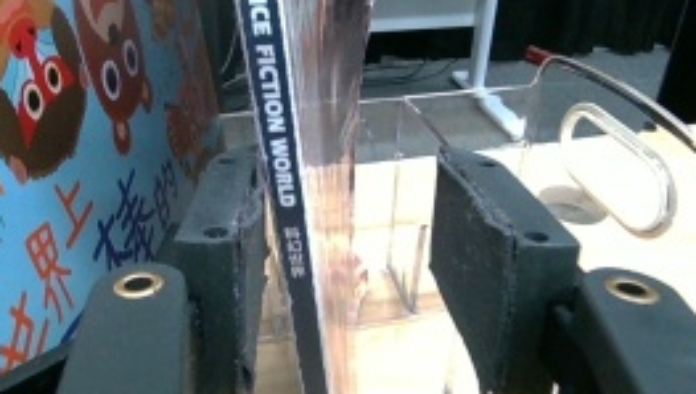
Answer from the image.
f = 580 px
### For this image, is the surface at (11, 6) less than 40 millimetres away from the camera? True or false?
False

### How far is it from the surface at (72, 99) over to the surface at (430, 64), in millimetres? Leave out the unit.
2156

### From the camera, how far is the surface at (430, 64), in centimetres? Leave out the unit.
219.7

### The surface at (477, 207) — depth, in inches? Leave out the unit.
3.4

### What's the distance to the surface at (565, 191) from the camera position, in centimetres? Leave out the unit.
45.2

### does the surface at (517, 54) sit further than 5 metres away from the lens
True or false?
False

